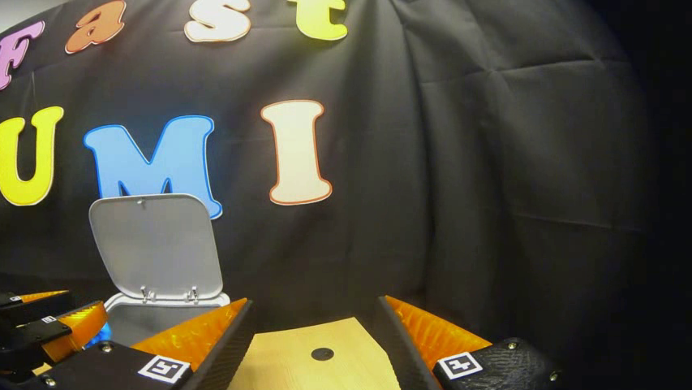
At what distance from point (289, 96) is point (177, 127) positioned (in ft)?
1.00

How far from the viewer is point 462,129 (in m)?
0.68

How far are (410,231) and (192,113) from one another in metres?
0.71

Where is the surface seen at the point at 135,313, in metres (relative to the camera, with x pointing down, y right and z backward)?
(0.227, -0.339, -0.276)

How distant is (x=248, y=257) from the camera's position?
615mm

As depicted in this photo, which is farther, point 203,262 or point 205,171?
point 205,171

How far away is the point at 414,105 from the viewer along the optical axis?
76.7 centimetres

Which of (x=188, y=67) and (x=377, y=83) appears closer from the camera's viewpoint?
(x=188, y=67)

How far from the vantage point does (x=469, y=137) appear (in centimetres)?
66.0

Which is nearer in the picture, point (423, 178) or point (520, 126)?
point (520, 126)

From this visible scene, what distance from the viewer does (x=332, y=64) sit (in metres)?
0.68

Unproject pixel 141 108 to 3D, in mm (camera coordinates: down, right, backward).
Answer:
(-251, -507, -468)

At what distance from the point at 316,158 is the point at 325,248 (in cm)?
27.6

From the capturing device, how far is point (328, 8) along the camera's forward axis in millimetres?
666

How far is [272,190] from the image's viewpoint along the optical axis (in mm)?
630

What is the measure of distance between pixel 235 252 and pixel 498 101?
0.83 meters

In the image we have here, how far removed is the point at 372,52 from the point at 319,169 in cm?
48.2

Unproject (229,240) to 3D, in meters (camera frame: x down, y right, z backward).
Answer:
(0.130, -0.289, -0.593)

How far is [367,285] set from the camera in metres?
0.75

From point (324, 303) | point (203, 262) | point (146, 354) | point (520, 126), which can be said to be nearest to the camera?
point (146, 354)

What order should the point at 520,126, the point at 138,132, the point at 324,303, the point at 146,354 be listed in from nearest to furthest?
the point at 146,354 → the point at 138,132 → the point at 520,126 → the point at 324,303

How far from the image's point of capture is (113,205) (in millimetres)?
264

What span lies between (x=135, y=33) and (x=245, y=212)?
28.10 inches
